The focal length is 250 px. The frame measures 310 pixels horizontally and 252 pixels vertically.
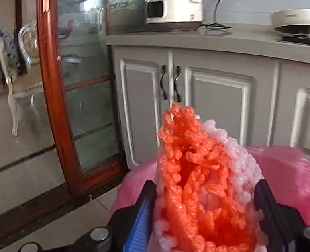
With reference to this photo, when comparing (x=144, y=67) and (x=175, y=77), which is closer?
(x=175, y=77)

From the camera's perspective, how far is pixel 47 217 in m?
1.17

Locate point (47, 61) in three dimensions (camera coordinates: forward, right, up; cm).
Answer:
(101.8, -49.4, 28.2)

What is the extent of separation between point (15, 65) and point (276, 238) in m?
2.63

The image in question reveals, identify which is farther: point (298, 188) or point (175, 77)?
point (175, 77)

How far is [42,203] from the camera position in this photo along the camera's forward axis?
128.2cm

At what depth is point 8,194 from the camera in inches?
53.21

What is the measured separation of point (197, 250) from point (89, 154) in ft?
4.42

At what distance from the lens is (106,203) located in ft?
4.15

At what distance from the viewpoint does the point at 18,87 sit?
6.770ft

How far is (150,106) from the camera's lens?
1.01 meters

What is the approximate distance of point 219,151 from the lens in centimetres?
11.5

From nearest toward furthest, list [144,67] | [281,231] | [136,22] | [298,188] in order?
[281,231]
[298,188]
[144,67]
[136,22]

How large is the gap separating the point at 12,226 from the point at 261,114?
1309 millimetres

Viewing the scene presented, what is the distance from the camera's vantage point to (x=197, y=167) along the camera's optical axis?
10.9cm

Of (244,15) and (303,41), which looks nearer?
(303,41)

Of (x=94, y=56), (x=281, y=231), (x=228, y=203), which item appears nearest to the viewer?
(x=281, y=231)

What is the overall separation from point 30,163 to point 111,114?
0.83 m

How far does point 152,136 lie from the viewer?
107.0 cm

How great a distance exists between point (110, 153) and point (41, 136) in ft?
3.39

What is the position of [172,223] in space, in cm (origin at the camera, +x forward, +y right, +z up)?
(9.8, 0.6, -4.1)

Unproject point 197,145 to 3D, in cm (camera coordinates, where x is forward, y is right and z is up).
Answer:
(11.4, 2.0, -0.9)

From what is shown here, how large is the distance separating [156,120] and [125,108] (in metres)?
0.22
